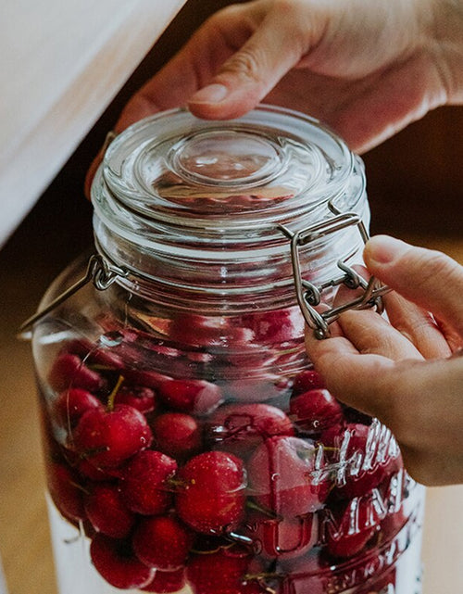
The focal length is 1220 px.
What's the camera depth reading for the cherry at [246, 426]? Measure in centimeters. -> Approx. 42.7 centimetres.
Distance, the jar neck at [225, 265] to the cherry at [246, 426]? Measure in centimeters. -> Approx. 5.7 centimetres.
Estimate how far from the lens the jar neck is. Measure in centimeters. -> Approx. 42.8 centimetres.
